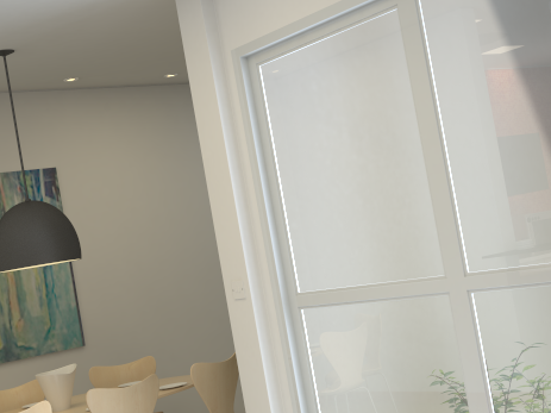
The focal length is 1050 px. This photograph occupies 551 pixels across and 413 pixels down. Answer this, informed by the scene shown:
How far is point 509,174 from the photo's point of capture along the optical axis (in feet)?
15.2

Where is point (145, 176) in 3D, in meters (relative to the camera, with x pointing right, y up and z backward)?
(-1.15, 0.26, -9.33)

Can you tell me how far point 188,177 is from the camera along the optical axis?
31.5 feet

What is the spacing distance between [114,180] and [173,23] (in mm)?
2253

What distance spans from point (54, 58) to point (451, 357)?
4.10 meters

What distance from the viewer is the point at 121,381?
26.6 feet

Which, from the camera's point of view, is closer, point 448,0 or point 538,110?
point 538,110

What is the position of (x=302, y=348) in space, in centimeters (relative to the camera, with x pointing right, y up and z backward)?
(15, -80, -593)

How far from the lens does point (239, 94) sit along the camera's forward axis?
238 inches

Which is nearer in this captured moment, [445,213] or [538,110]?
[538,110]

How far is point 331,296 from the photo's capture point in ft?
18.6

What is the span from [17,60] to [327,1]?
10.1 ft

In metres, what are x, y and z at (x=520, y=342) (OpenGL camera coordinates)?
(1.09, -0.61, -4.68)

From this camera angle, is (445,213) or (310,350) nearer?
(445,213)

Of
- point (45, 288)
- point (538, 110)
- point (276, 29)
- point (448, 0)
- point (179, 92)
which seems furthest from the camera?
point (179, 92)

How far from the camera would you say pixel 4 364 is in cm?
834

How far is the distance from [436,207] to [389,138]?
0.45 m

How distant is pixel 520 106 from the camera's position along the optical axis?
454 cm

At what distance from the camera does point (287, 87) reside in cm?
580

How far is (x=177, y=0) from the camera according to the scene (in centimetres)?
628

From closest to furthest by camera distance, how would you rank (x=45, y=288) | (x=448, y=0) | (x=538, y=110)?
1. (x=538, y=110)
2. (x=448, y=0)
3. (x=45, y=288)

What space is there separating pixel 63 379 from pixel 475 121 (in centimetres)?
362

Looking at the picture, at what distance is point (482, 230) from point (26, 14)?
320cm
